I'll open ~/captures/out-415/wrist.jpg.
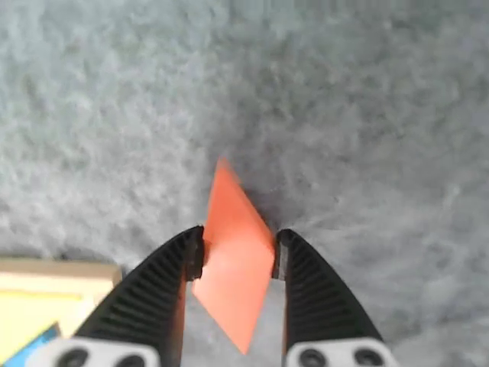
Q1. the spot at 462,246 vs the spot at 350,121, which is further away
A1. The spot at 462,246.

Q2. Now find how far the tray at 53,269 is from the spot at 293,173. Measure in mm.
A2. 101 millimetres.

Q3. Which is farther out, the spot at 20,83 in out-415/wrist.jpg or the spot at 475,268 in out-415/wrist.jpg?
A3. The spot at 475,268 in out-415/wrist.jpg.

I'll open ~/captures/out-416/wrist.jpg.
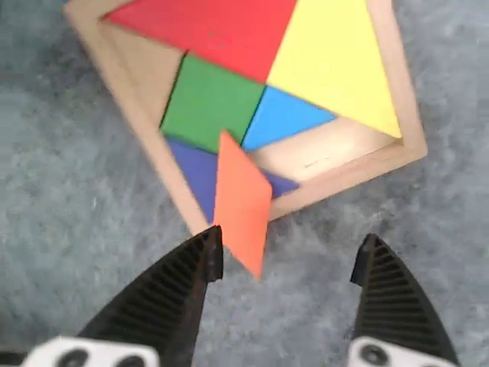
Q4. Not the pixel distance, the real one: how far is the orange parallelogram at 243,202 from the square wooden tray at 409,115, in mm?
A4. 85 millimetres.

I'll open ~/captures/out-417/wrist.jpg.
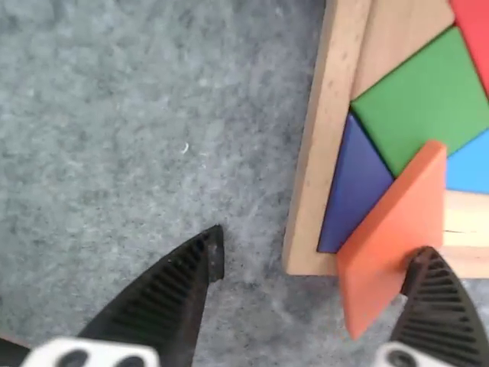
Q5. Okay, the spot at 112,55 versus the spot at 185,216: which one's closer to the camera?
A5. The spot at 112,55.

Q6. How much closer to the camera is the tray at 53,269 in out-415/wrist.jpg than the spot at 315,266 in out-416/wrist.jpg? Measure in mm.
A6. 55 millimetres.

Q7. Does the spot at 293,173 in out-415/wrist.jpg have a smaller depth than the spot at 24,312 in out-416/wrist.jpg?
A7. Yes.

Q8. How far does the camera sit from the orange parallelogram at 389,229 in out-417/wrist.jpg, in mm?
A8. 105 millimetres.

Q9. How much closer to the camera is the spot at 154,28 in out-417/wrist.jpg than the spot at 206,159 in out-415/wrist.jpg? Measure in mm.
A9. 25 millimetres.

